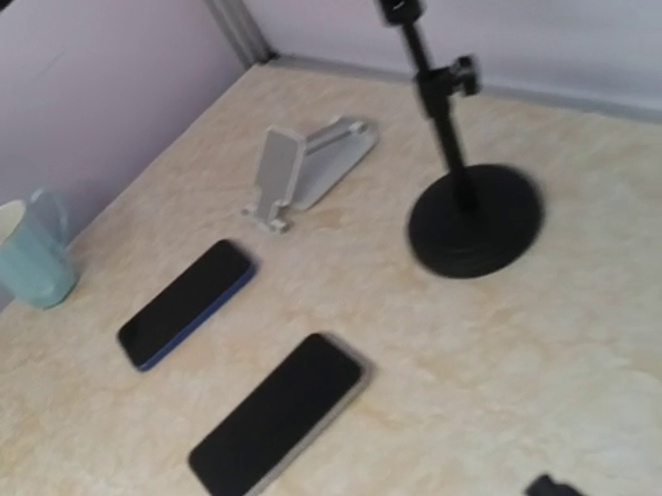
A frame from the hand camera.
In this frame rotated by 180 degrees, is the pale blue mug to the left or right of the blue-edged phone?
right
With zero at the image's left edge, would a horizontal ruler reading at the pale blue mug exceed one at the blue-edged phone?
no
